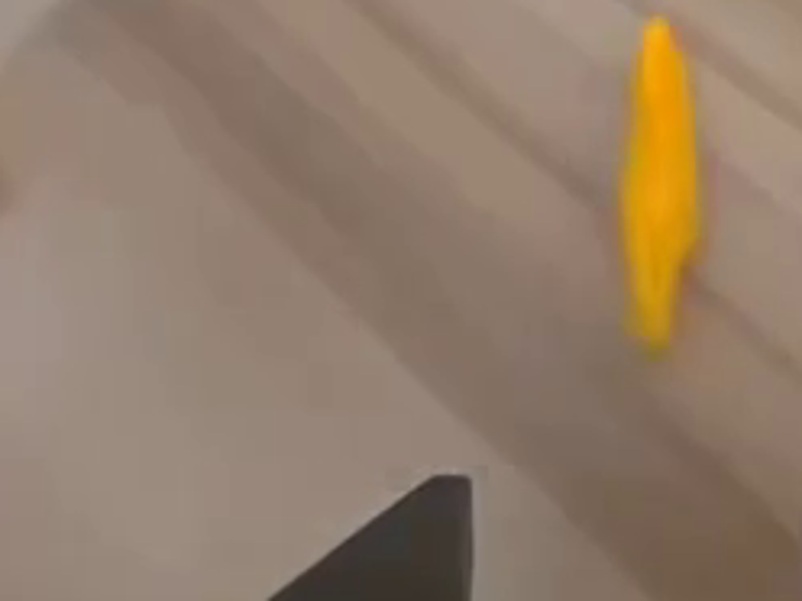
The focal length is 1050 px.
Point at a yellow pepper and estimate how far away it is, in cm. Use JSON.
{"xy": [664, 211], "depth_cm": 19.9}
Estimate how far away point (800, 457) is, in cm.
20.0
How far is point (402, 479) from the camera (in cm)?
21.1
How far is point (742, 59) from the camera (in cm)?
21.2
